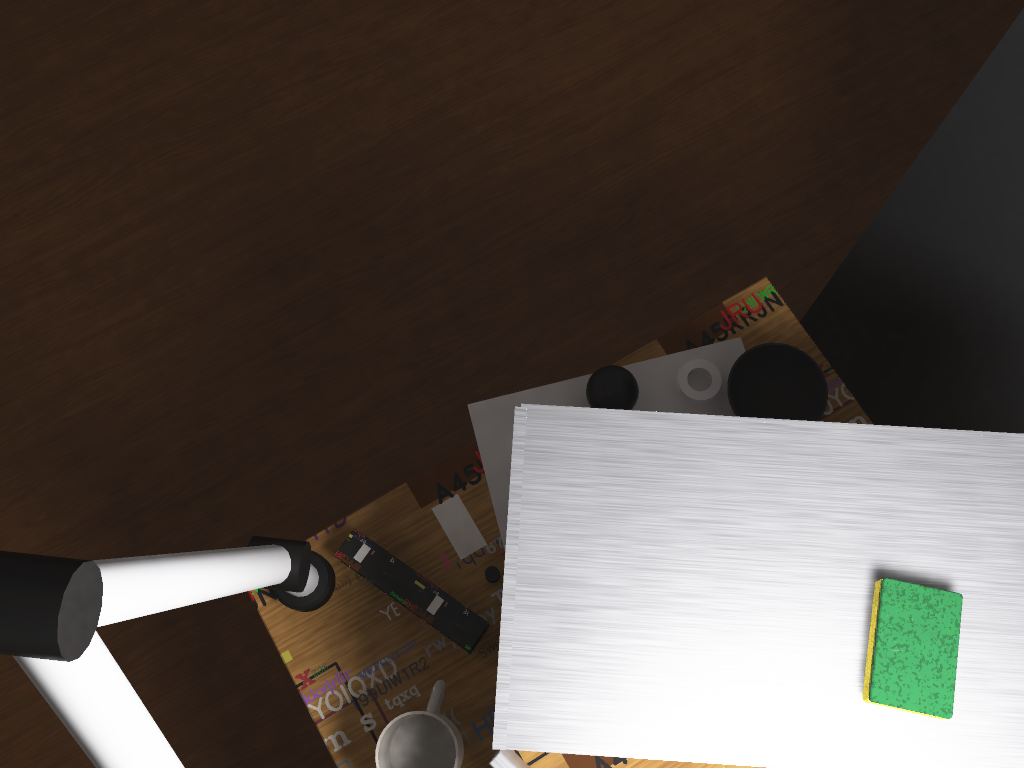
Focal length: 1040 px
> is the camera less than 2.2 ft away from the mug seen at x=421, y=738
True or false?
false
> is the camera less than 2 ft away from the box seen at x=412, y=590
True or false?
false
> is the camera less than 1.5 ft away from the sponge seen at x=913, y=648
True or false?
false
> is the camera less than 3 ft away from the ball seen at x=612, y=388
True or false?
false
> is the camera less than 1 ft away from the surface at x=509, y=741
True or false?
false
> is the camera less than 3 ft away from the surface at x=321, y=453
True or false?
false
